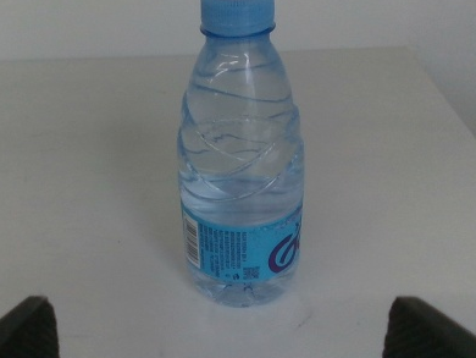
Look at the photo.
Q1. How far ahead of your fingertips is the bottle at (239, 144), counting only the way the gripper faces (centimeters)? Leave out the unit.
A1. 14.0

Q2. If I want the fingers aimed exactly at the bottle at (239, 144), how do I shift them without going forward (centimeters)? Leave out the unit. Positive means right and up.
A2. 1.4, 0.1

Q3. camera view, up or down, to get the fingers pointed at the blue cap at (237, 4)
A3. up

